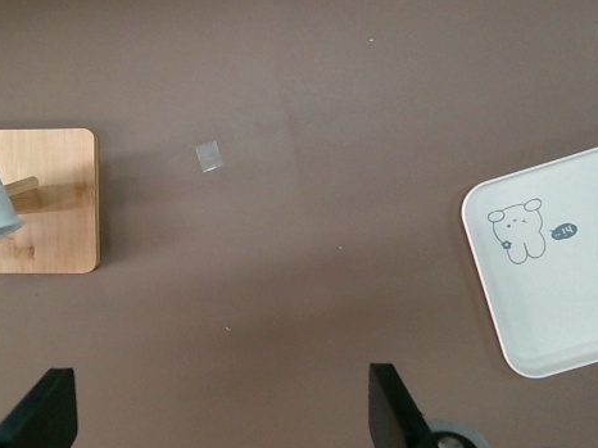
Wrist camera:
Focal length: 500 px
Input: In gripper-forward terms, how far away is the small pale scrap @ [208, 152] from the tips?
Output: 0.39 m
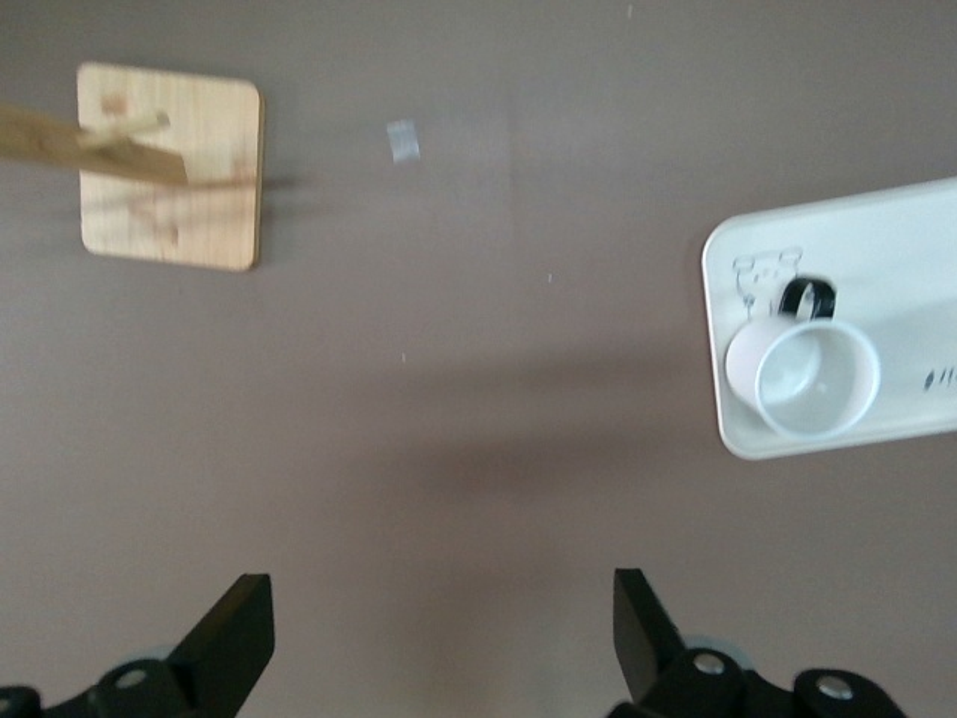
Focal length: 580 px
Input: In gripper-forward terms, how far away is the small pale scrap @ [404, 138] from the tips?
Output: 0.36 m
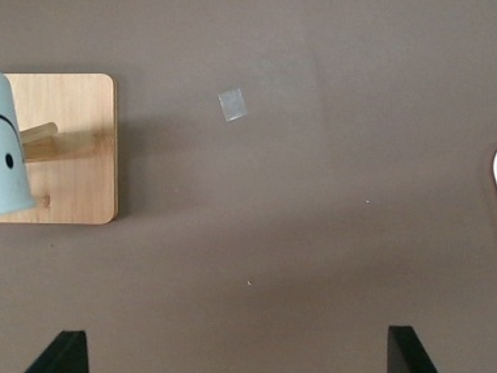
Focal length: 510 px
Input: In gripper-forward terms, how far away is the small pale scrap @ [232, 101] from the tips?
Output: 0.38 m
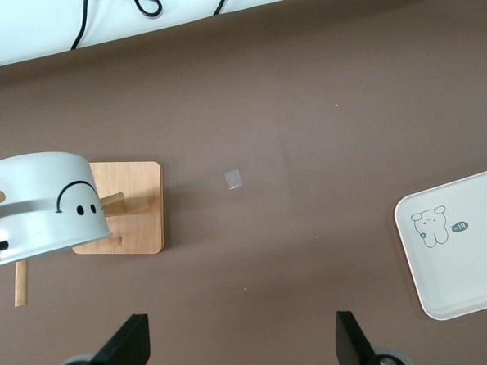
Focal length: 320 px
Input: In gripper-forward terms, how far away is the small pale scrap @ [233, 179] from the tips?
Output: 0.39 m
